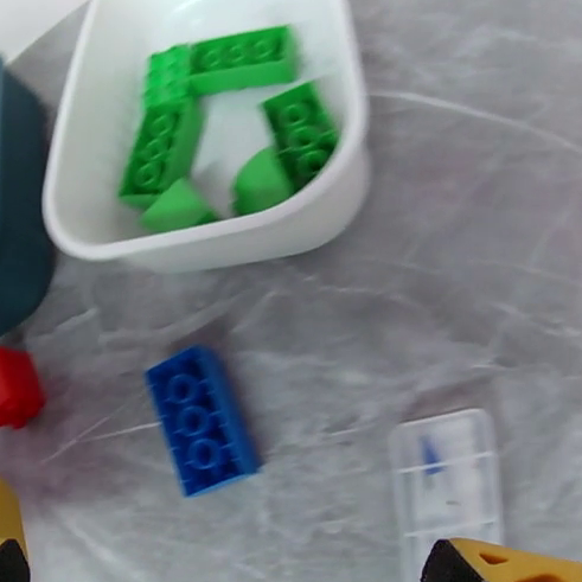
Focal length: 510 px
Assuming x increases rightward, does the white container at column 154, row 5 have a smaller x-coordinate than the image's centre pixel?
yes
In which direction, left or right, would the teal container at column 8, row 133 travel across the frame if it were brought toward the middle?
right
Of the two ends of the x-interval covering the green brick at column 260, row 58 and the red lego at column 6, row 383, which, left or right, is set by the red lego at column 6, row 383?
left
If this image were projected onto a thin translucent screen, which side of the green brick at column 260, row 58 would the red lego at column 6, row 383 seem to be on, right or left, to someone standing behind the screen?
right
